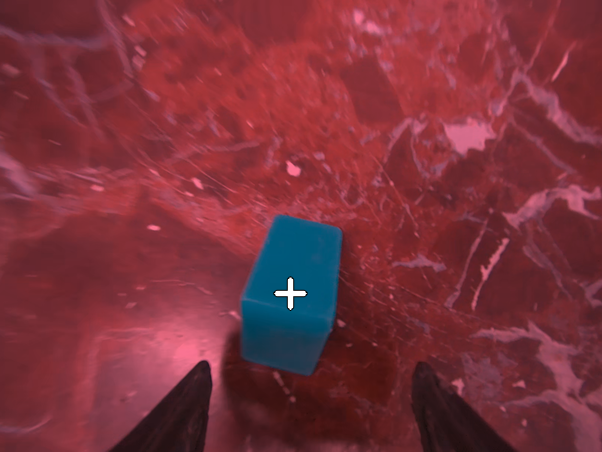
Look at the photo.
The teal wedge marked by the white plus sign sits 82 millimeters from the camera.
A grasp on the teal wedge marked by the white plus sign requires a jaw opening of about 30 millimeters.
